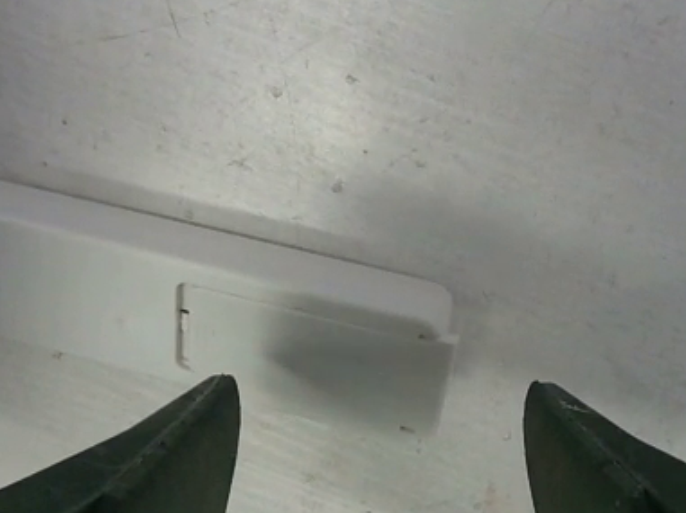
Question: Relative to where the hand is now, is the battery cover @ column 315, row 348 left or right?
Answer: Going by the photo, left.

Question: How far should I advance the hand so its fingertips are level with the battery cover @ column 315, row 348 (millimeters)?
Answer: Looks like 14 millimeters.

